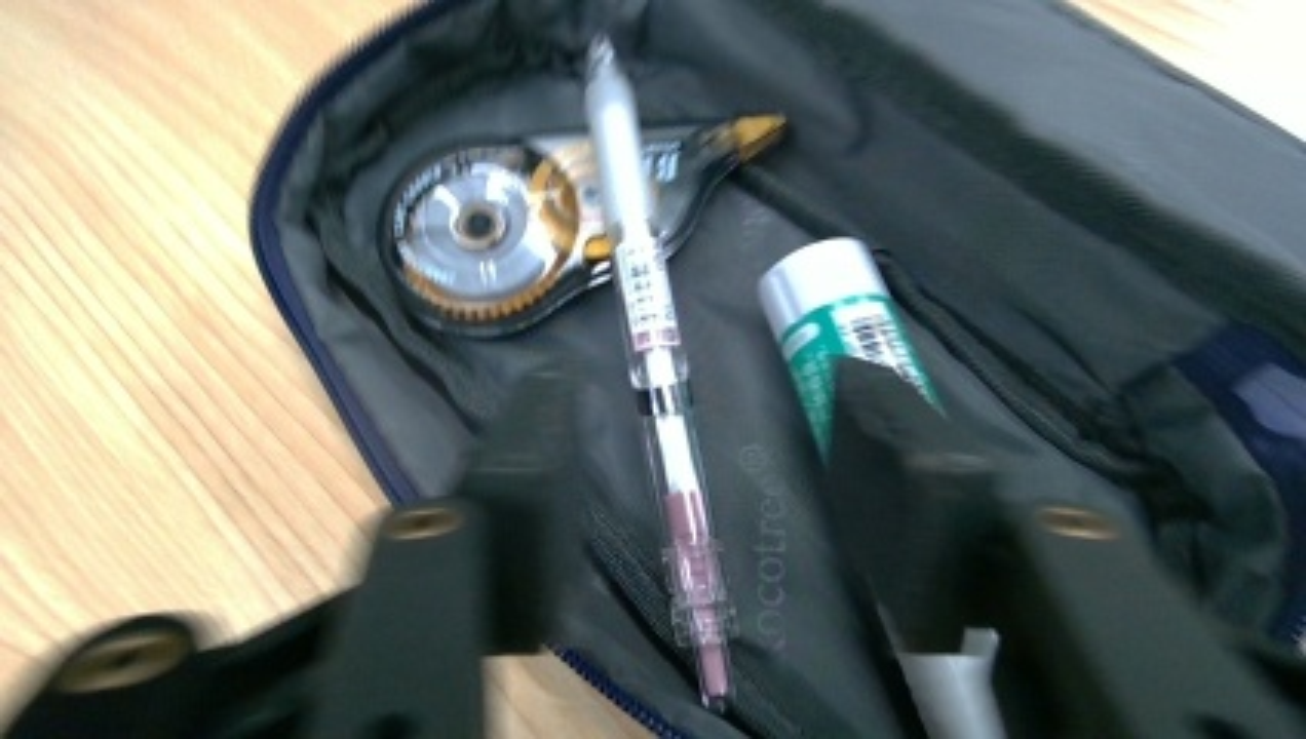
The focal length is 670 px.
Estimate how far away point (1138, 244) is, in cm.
11.9
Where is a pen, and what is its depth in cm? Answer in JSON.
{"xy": [651, 331], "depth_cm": 13.9}
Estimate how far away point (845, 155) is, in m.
0.16
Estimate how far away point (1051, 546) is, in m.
0.06
